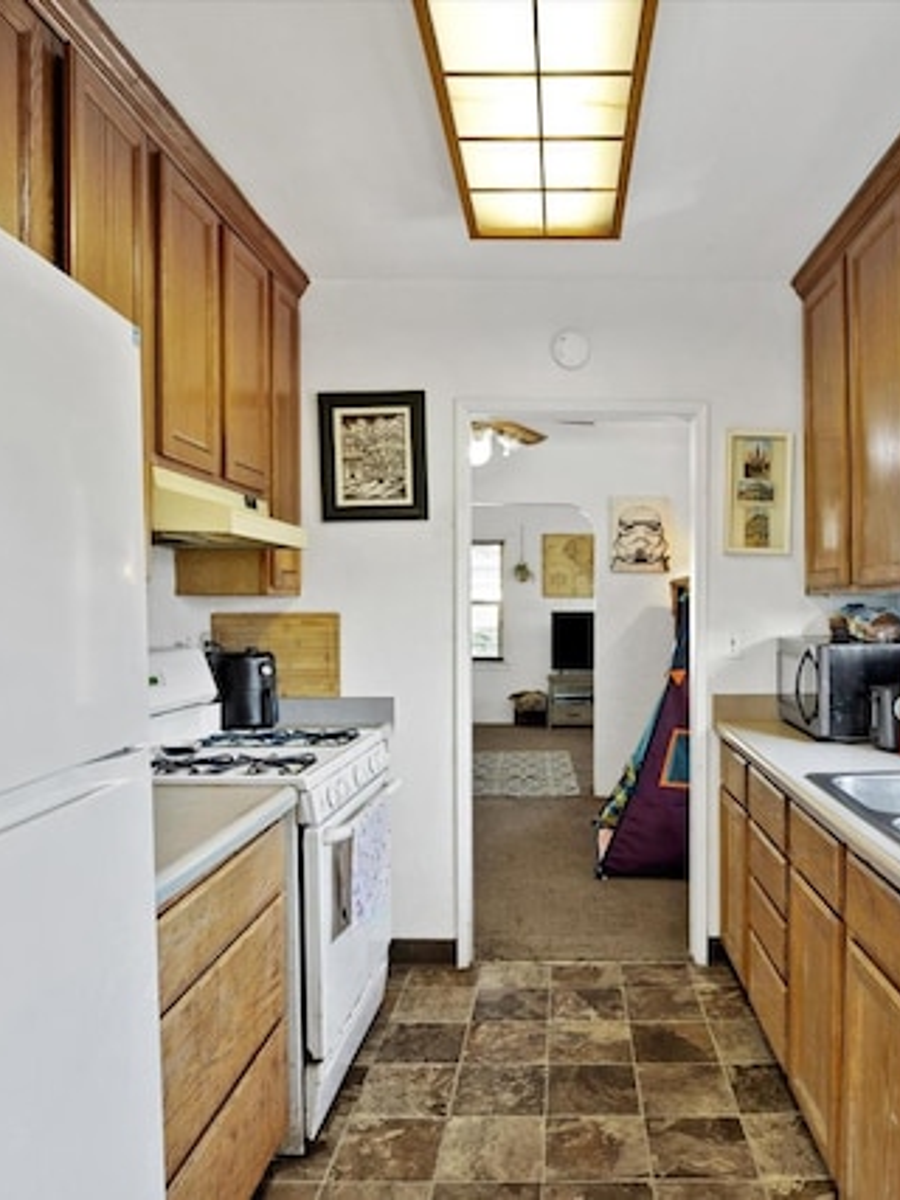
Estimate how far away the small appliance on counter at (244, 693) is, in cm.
284.6
